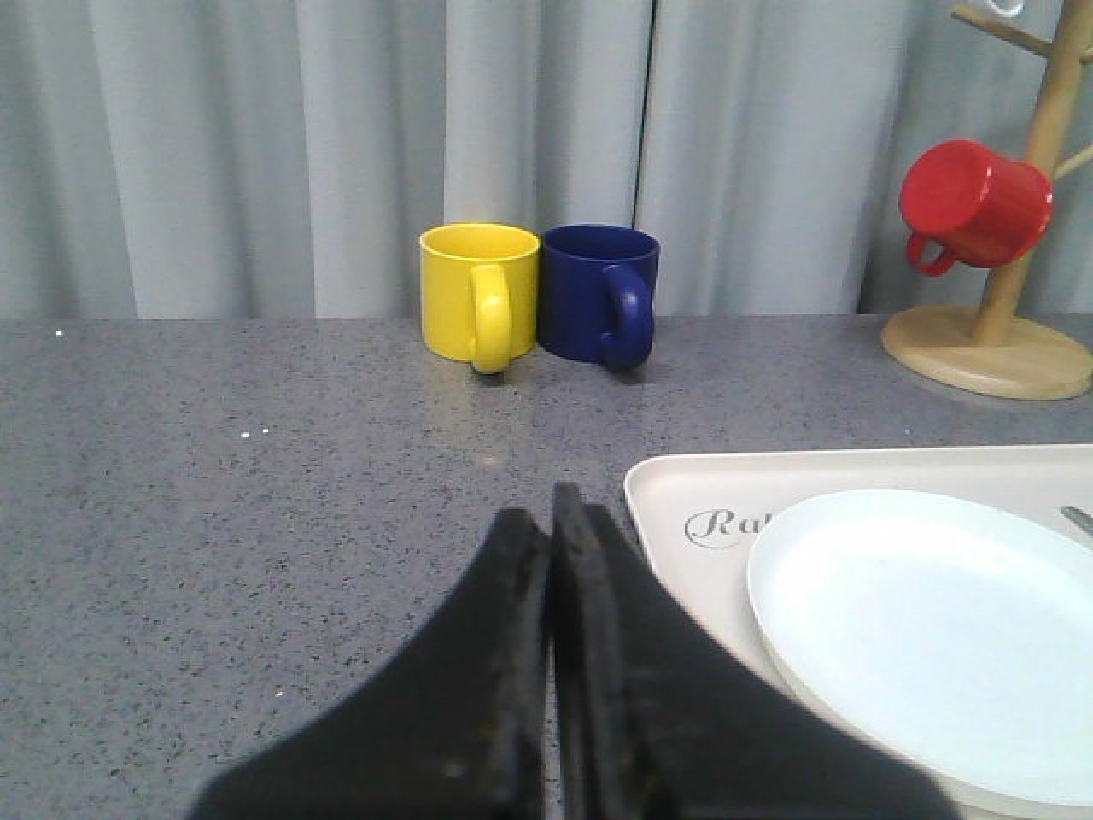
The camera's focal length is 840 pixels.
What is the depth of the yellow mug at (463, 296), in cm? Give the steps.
Physical size ≈ 8.2 cm
Opposite edges: (422, 294), (535, 300)
Size in the image = √((535 - 422)² + (300 - 294)²) = 113 px
Distance from the camera = focal length × physical size / size in the image = 840 × 8.2 / 113 = 61.0 cm
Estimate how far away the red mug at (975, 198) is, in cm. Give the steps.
Physical size ≈ 8.8 cm
Opposite edges: (969, 140), (984, 267)
Size in the image = √((984 - 969)² + (267 - 140)²) = 128 px
Distance from the camera = focal length × physical size / size in the image = 840 × 8.8 / 128 = 57.8 cm
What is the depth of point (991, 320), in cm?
63.7
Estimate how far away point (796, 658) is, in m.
0.361
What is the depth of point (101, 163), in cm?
63.5
